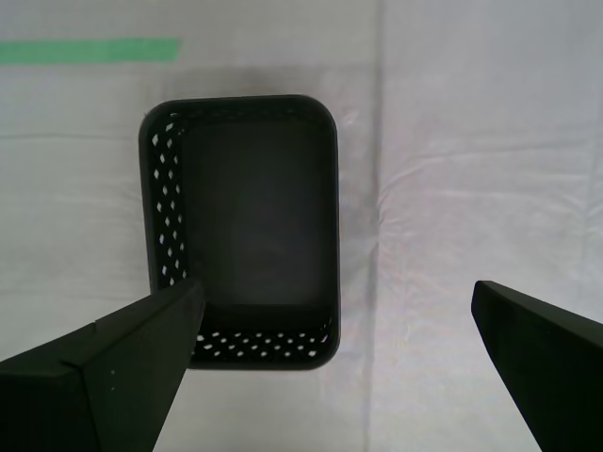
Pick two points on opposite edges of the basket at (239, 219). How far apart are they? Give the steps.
Real size ≈ 19.4 cm
Edges: (236, 98), (244, 368)
Size in pixels = √((244 - 236)² + (368 - 98)²) = 270 px
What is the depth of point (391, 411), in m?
0.33
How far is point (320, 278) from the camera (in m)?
0.31
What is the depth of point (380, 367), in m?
0.32
